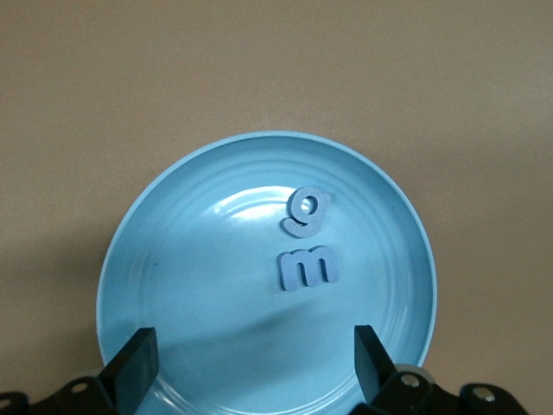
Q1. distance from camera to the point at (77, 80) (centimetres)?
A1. 18.9 cm.

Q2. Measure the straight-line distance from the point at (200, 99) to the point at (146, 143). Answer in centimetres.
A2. 4.2 cm.

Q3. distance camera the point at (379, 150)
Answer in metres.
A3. 0.225 m.

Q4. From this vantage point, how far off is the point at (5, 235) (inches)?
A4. 7.2 in.

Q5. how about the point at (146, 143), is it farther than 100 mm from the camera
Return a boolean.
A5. True

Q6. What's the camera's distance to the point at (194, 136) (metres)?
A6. 0.202 m.

